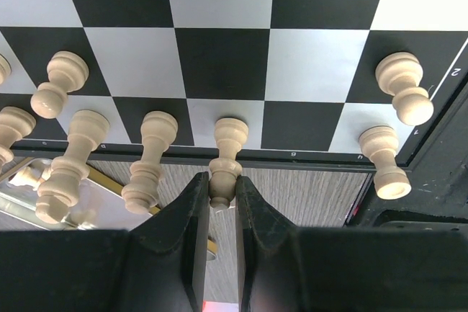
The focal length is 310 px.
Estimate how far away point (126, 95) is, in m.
0.144
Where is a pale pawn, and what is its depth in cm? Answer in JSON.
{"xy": [15, 120], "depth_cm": 15.4}
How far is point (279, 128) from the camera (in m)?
0.154
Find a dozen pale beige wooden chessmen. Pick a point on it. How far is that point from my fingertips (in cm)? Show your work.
Where the fingertips would meet: at (219, 178), depth ≈ 14.9 cm
Dozen pale beige wooden chessmen: at (89, 125), depth ≈ 15.1 cm
Ahead = object depth - fingertip depth = 15.1 - 14.9 = 0.2 cm
Right of the fingertips ≈ -6.3 cm
Down from the fingertips ≈ -2.5 cm
Straight-line distance = sqrt(ahead^2 + right^2 + down^2) = sqrt(0.2^2 + (-6.3)^2 + (-2.5)^2) = 6.8 cm
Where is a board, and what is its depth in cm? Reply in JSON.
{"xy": [254, 45], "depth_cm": 11.9}
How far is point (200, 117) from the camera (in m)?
0.152
